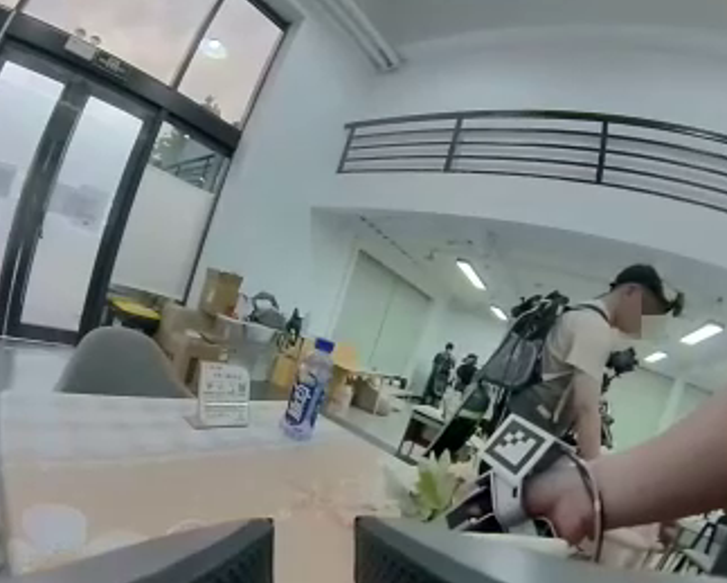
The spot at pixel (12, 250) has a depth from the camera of 2.04 meters.
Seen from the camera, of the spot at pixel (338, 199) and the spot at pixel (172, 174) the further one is the spot at pixel (338, 199).
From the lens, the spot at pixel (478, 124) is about 3.68 meters away.
